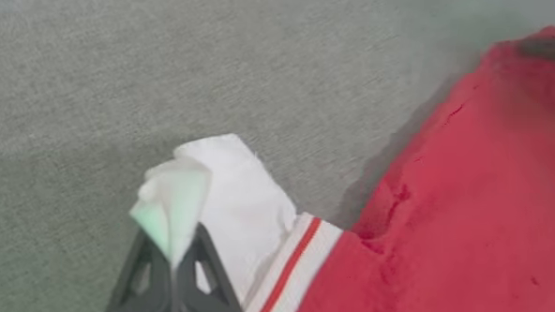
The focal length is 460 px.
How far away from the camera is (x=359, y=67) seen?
0.292 meters

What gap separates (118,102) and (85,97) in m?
0.015

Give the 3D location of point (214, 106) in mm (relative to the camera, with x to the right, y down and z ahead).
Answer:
(-31, -25, 225)

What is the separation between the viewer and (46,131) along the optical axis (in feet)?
0.578

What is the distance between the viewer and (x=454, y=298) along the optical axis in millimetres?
245

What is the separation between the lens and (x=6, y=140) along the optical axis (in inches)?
6.55

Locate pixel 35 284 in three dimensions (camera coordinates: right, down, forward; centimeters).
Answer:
(-8.8, 4.7, 15.3)

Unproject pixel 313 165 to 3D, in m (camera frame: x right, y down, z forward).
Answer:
(0.017, 0.005, 0.245)

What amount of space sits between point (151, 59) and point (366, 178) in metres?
0.130

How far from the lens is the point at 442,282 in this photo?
0.794 feet

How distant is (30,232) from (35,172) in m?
0.025

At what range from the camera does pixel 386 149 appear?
27.8cm

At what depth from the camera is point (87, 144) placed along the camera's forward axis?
0.184m

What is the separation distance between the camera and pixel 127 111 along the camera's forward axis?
199mm

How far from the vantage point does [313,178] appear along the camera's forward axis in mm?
241
